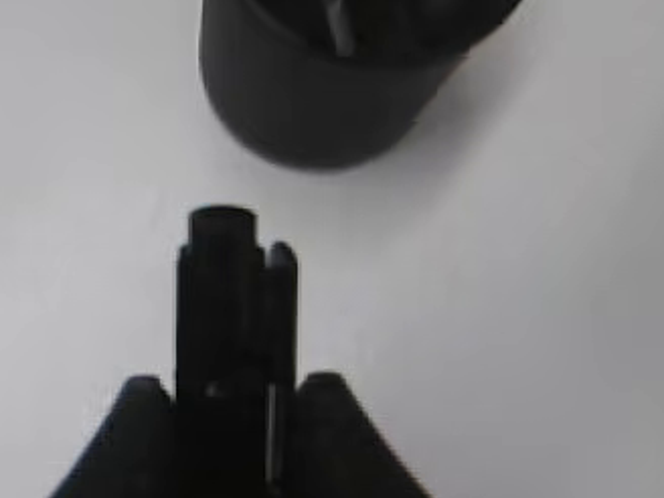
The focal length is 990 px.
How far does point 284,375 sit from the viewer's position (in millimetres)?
113

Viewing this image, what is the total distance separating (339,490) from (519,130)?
243 millimetres

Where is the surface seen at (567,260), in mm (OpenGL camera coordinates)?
(73, -3, -318)

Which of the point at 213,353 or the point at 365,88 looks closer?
the point at 213,353

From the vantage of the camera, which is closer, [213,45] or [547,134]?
[213,45]

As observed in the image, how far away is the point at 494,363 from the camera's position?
0.312 m

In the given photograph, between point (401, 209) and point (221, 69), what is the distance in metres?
0.078

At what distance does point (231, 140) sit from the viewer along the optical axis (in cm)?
30.7

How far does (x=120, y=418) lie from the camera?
10.3 centimetres

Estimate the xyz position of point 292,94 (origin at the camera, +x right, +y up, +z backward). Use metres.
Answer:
(-0.010, 0.038, -0.244)

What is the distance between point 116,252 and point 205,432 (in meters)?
0.198

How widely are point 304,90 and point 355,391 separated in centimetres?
10.7

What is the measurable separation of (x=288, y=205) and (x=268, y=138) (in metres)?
0.027

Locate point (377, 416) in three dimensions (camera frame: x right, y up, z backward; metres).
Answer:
(0.014, -0.051, -0.305)

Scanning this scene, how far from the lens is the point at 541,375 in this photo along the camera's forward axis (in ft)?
1.027

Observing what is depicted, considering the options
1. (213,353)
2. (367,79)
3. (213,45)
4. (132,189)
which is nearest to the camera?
(213,353)

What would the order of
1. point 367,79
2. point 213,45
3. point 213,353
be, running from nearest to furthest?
point 213,353, point 367,79, point 213,45

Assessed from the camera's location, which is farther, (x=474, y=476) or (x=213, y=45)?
(x=474, y=476)

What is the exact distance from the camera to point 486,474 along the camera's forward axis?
0.307 m

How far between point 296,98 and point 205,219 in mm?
144

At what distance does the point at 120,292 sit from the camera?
299mm

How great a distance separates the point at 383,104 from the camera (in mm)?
245

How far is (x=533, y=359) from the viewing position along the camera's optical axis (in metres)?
0.313
